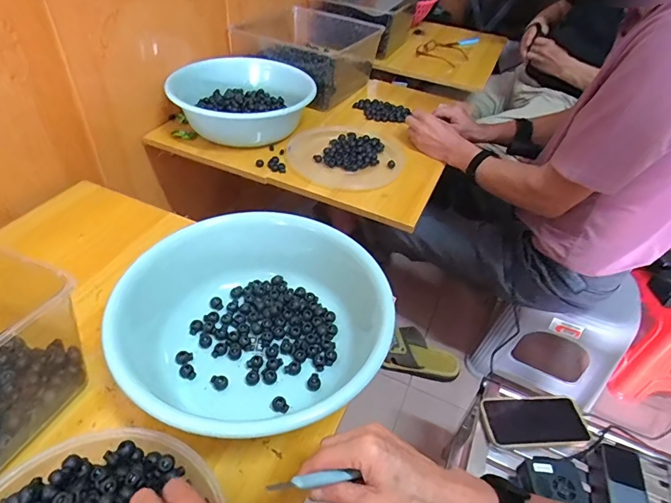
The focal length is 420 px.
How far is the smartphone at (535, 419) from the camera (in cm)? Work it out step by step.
Edges: (481, 423), (583, 420)
Actual size parallel to the image plane ≈ 16.6 cm
Size in the image = √((583 − 481)² + (423 − 420)²) = 102 px
Distance = focal length × actual size ÷ size in the image = 420 × 16.6 ÷ 102 = 68.4 cm
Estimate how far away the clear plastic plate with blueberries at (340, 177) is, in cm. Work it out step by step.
Edges: (285, 146), (401, 169)
Actual size parallel to the image plane ≈ 24.9 cm
Size in the image = √((401 − 285)² + (169 − 146)²) = 118 px
Distance = focal length × actual size ÷ size in the image = 420 × 24.9 ÷ 118 = 88.6 cm
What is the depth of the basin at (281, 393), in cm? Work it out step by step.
Edges: (101, 325), (395, 325)
Actual size parallel to the image plane ≈ 34.7 cm
Size in the image = 395 − 101 = 294 px
Distance = focal length × actual size ÷ size in the image = 420 × 34.7 ÷ 294 = 49.6 cm
